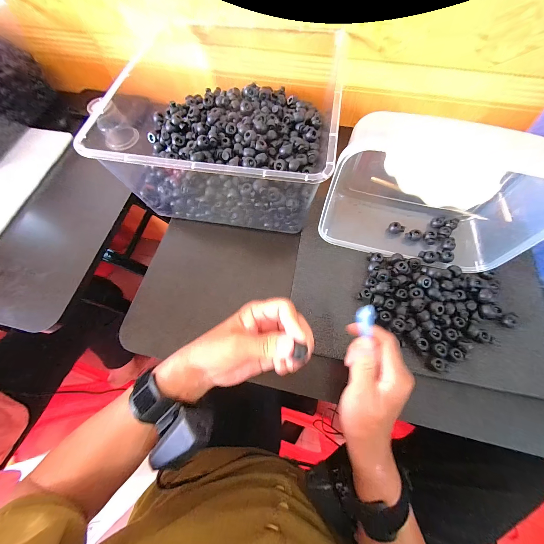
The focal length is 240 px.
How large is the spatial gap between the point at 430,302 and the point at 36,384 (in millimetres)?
747

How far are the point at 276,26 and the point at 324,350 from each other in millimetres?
488

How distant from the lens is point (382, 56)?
1.226 ft

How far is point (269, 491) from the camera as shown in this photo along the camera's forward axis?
11.35 inches

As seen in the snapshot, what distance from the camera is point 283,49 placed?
391 mm

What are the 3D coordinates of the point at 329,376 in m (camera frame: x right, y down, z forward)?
(0.076, 0.137, 0.310)

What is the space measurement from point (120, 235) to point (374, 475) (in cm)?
60.2

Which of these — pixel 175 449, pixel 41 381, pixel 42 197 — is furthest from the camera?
pixel 41 381

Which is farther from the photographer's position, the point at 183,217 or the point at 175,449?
the point at 183,217

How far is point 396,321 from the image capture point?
293 millimetres

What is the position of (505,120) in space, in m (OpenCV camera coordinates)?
(0.382, -0.247, 0.388)

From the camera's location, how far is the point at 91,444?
23.3 centimetres

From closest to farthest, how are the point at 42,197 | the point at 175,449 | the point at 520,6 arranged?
the point at 175,449 < the point at 520,6 < the point at 42,197

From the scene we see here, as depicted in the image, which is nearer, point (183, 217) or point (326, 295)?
point (326, 295)

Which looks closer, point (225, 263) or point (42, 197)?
point (225, 263)

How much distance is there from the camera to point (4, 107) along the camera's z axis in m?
0.452

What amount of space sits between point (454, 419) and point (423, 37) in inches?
20.67

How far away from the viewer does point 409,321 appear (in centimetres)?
30.6

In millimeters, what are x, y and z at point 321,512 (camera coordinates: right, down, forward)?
(61, 292, 288)

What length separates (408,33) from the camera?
1.139ft

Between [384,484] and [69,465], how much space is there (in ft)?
1.002

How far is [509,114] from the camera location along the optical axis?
381 millimetres

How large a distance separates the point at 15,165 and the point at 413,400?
2.637ft
